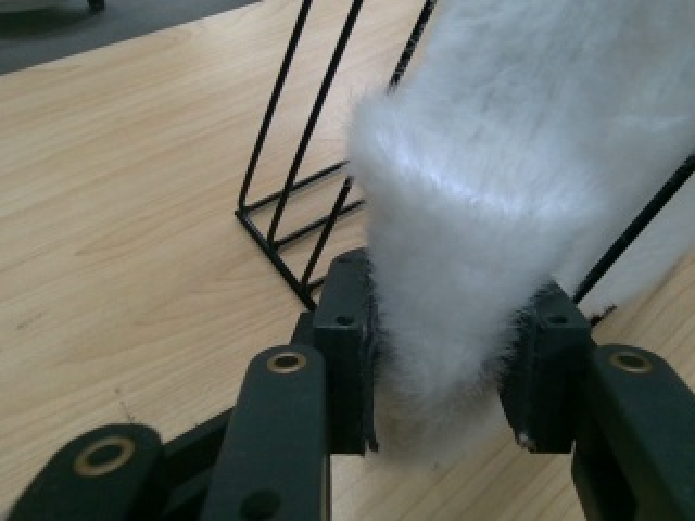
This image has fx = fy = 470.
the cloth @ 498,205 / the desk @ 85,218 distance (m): 0.246
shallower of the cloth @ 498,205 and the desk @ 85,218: cloth
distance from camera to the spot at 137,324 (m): 0.220
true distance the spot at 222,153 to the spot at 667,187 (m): 0.248
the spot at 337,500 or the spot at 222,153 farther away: spot at 222,153
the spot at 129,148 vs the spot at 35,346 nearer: spot at 35,346
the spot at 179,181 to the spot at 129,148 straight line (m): 0.045
